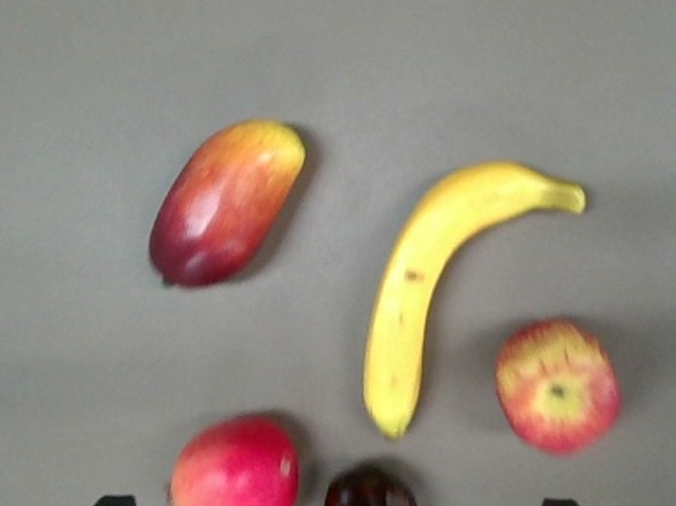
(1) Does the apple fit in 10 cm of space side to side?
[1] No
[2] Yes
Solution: 2
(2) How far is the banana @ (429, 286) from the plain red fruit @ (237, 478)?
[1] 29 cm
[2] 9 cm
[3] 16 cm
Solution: 3
